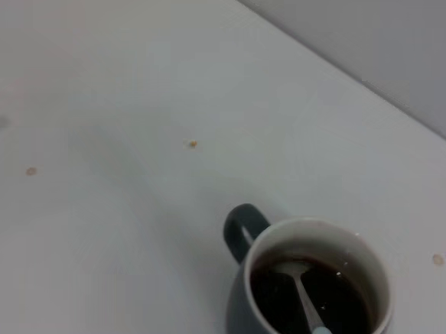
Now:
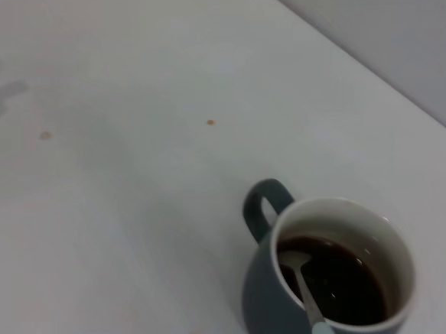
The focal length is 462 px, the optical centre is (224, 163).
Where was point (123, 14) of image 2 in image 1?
[103, 43]
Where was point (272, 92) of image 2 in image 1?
[252, 108]
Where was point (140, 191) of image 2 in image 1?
[124, 220]
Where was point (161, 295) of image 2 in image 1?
[148, 323]
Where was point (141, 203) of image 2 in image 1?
[125, 232]
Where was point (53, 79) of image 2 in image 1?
[36, 114]
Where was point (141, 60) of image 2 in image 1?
[122, 87]
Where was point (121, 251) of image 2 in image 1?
[107, 282]
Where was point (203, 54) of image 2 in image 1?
[183, 76]
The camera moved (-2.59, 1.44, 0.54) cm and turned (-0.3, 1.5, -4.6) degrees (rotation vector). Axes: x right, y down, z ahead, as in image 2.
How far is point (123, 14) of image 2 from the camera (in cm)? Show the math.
Match in image 1: (103, 43)
Lens distortion: small
With the camera's turn undone = (103, 43) rotated by (0.3, -1.5, 4.6) degrees = (100, 30)
Shift in x = 100 - 123 = -23 px
Pixels from centre = 100 - 224 = -124 px
Depth = (focal length * move right - pixels from centre * move ahead) / shift = (462 * (-2.59) - (-124) * 0.54) / (-23) = (-1196.58 - (-66.96)) / (-23) = -1129.62 / (-23) = 49.1 cm
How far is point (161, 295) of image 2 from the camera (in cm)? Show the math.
Match in image 1: (148, 323)
Lens distortion: small
With the camera's turn undone = (148, 323) rotated by (0.3, -1.5, 4.6) degrees = (123, 314)
Shift in x = 123 - 161 = -38 px
Pixels from centre = 123 - 224 = -101 px
Depth = (focal length * move right - pixels from centre * move ahead) / shift = (462 * (-2.59) - (-101) * 0.54) / (-38) = (-1196.58 - (-54.54)) / (-38) = -1142.04 / (-38) = 30.1 cm
